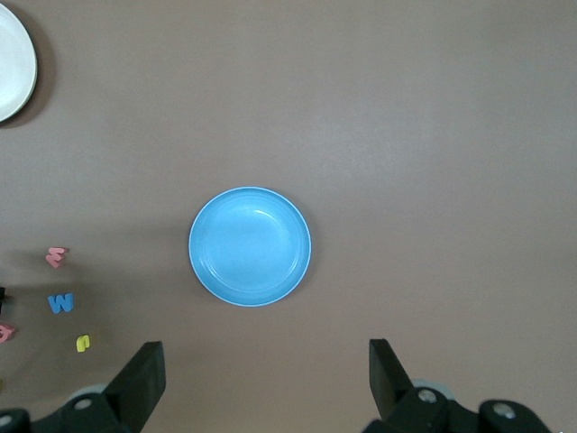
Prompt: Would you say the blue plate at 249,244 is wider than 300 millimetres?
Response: No

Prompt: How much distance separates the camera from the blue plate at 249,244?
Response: Roughly 584 millimetres from the viewpoint.

